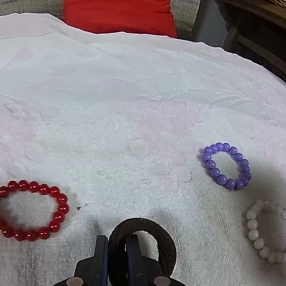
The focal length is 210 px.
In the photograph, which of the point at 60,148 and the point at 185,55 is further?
the point at 185,55

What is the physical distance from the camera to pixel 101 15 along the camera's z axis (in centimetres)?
61.6

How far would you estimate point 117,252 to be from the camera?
0.352 ft

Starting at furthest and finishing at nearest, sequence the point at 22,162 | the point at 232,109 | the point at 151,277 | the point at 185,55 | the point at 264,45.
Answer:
the point at 264,45 → the point at 185,55 → the point at 232,109 → the point at 22,162 → the point at 151,277

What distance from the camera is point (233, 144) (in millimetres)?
235

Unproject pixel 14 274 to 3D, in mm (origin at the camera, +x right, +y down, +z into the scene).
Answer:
(-84, 84, 102)

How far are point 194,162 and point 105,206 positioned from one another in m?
0.10

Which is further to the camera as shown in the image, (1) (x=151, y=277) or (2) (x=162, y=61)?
(2) (x=162, y=61)

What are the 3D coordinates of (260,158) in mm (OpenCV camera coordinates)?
(144, 11, 232)

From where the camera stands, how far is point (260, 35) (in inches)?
36.70

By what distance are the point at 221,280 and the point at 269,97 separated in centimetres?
41.0

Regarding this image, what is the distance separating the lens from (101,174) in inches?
7.05

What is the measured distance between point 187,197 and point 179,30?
3.254 ft

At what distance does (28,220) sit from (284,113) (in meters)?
0.46

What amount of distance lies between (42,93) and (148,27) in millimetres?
575

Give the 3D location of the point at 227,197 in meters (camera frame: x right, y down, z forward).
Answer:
(0.078, 0.046, 0.181)

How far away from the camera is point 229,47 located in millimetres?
1054

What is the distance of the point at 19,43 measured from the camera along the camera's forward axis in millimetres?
364

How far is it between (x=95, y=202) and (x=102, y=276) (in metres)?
0.09

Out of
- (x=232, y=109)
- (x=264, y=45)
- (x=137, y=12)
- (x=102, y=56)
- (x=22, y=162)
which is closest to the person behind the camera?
(x=22, y=162)

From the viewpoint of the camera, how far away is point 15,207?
0.457 ft

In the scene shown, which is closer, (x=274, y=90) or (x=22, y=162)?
(x=22, y=162)

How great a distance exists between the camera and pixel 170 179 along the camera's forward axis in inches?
7.36
